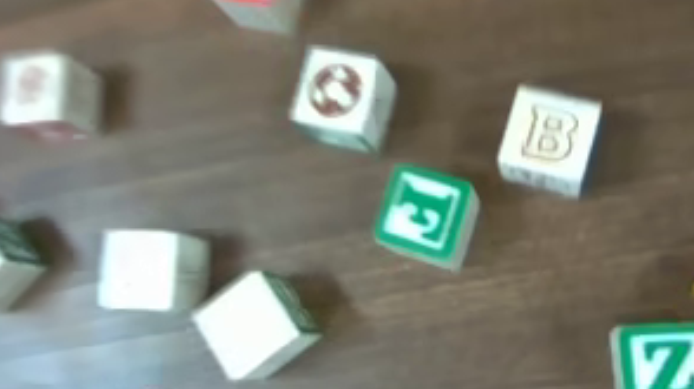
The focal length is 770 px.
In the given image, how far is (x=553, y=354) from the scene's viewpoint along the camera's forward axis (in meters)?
0.287

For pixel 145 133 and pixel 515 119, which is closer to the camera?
pixel 515 119

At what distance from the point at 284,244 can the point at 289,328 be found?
0.049 meters

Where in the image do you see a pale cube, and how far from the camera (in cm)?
[256,324], 28.8 cm

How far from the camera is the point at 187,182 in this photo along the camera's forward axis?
13.49 inches

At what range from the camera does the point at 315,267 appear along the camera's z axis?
12.55 inches

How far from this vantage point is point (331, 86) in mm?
301

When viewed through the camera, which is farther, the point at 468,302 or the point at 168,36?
the point at 168,36

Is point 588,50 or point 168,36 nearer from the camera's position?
point 588,50

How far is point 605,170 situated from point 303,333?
0.133 metres

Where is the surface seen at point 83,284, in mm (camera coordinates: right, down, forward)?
(-117, 40, 345)

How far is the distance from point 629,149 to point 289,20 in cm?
15.5

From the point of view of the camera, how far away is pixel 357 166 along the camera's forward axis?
0.324 m

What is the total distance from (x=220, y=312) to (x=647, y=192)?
16.9cm

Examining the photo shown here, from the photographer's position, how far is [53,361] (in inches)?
13.40

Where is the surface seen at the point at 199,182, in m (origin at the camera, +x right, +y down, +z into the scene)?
(-0.065, -0.005, 0.341)

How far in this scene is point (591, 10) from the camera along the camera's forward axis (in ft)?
1.024

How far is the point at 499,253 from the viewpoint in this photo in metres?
0.301
